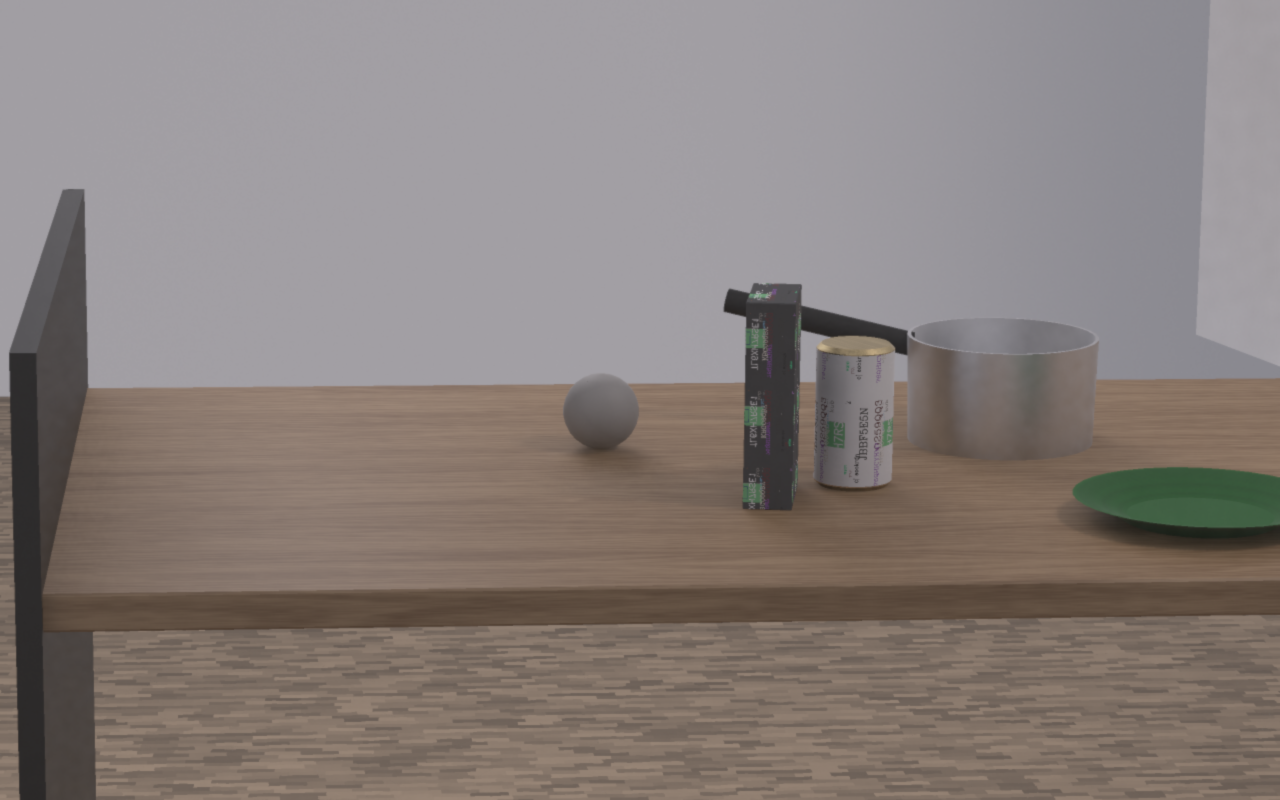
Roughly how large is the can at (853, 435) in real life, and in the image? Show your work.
Actual span ≈ 13.0 cm
Edge pixels: (852, 491), (855, 336)
Apparent span = √((855 − 852)² + (491 − 336)²) = 155 px
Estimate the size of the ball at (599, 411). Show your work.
Actual span ≈ 6.6 cm
Edge pixels: (574, 437), (627, 384)
Apparent span = √((627 − 574)² + (437 − 384)²) = 75 px
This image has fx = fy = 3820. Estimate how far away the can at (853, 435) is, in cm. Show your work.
Distance from the camera = focal length × actual span ÷ apparent span = 3820 × 13.0 ÷ 155 = 320.4 cm
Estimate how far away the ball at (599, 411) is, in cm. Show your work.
Distance from the camera = focal length × actual span ÷ apparent span = 3820 × 6.6 ÷ 75 = 336.2 cm
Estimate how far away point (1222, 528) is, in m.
3.037
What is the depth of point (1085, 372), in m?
3.358
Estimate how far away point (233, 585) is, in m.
2.898
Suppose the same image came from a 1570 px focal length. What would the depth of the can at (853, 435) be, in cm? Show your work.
Distance from the camera = focal length × actual span ÷ apparent span = 1570 × 13.0 ÷ 155 = 131.7 cm
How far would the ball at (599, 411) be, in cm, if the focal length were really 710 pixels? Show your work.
Distance from the camera = focal length × actual span ÷ apparent span = 710 × 6.6 ÷ 75 = 62.5 cm
